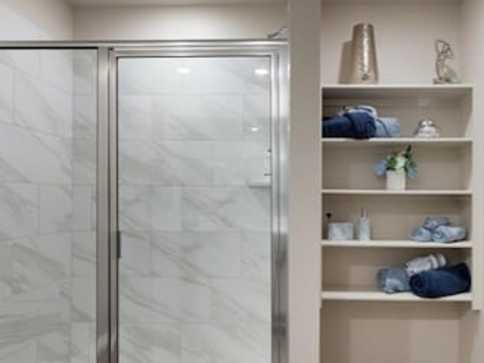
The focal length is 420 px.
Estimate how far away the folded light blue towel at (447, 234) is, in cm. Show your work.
Endpoints: (432, 233), (466, 232)
Actual size ≈ 20.4 cm
Size in pixels = sqrt((466 - 432)^2 + (233 - 232)^2) = 34 px
Distance = focal length * actual size / size in pixels = 420 * 20.4 / 34 = 252.0 cm
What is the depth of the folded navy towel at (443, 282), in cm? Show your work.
Endpoints: (409, 288), (471, 276)
Actual size ≈ 37.4 cm
Size in pixels = sqrt((471 - 409)^2 + (288 - 276)^2) = 63 px
Distance = focal length * actual size / size in pixels = 420 * 37.4 / 63 = 249.3 cm
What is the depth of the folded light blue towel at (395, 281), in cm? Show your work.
Endpoints: (375, 279), (409, 279)
Actual size ≈ 20.9 cm
Size in pixels = 409 - 375 = 34 px
Distance = focal length * actual size / size in pixels = 420 * 20.9 / 34 = 258.2 cm
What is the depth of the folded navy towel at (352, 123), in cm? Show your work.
Endpoints: (322, 125), (375, 125)
Actual size ≈ 31.8 cm
Size in pixels = 375 - 322 = 53 px
Distance = focal length * actual size / size in pixels = 420 * 31.8 / 53 = 252.0 cm
